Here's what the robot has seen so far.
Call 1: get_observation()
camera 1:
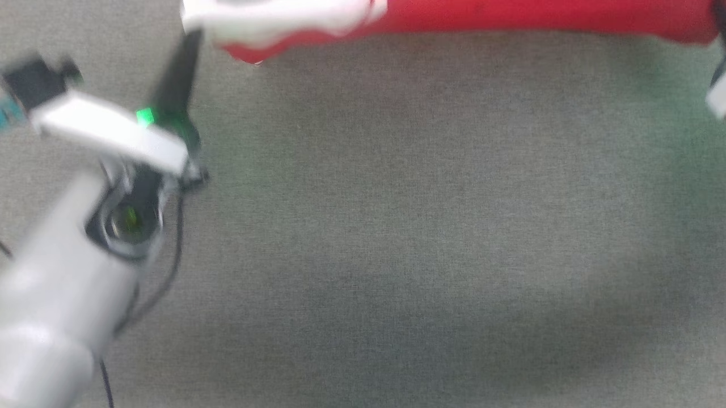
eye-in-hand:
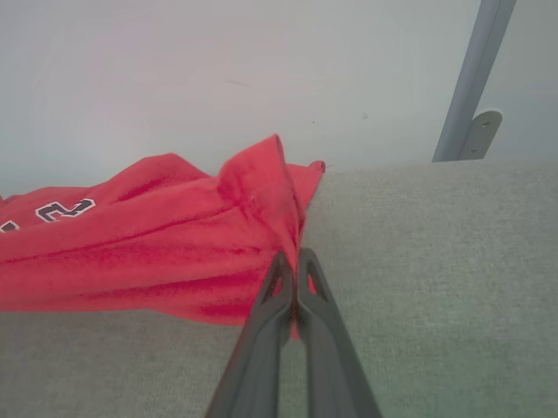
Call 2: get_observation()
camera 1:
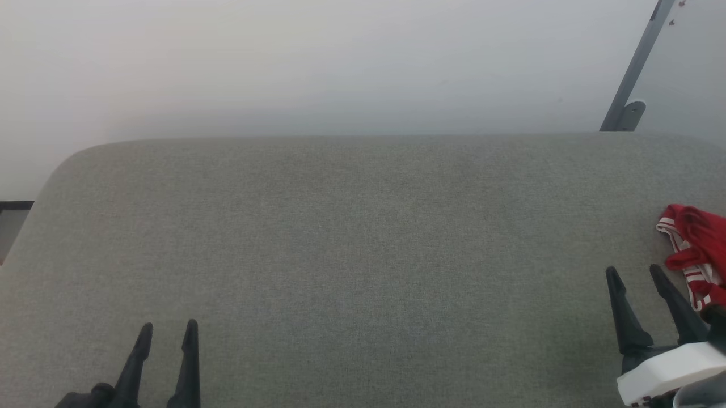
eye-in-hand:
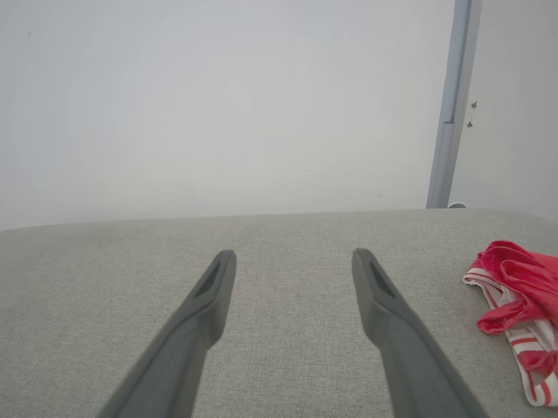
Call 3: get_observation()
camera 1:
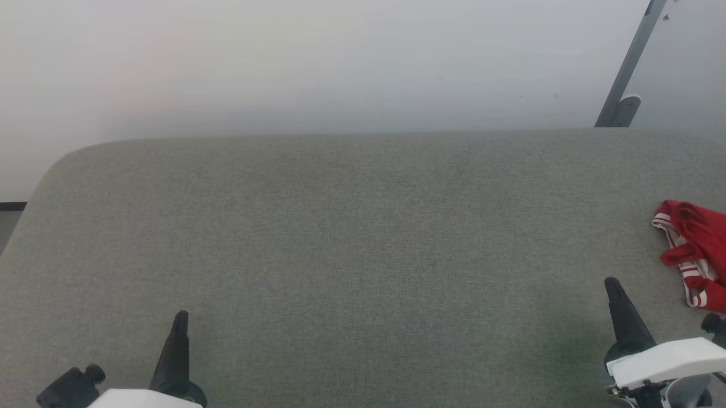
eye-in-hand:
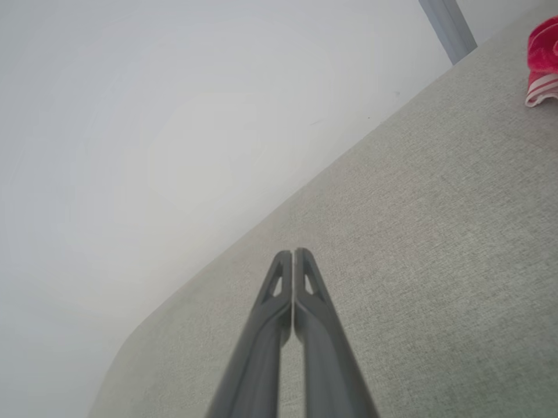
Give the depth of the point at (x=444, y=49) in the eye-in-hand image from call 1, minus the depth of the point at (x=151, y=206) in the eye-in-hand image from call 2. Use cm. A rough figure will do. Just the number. -40
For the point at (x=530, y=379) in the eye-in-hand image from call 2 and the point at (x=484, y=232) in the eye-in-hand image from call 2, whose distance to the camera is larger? point at (x=484, y=232) in the eye-in-hand image from call 2
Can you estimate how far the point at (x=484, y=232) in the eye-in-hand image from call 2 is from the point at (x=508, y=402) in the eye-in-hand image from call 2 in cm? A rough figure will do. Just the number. 24
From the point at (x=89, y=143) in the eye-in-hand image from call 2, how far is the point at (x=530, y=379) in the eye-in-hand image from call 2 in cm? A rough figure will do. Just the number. 81
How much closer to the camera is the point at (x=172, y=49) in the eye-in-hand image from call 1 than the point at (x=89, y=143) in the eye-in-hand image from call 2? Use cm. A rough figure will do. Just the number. 33
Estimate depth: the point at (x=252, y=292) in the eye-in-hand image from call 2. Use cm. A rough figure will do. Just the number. 31
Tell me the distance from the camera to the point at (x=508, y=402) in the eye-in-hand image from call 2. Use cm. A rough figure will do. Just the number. 19
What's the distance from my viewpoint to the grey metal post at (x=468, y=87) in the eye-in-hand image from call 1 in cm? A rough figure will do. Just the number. 36
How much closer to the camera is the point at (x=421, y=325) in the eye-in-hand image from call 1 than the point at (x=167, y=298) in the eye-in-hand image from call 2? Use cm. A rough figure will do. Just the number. 15
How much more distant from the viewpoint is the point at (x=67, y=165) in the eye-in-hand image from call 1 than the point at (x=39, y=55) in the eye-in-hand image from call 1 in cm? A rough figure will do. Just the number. 13
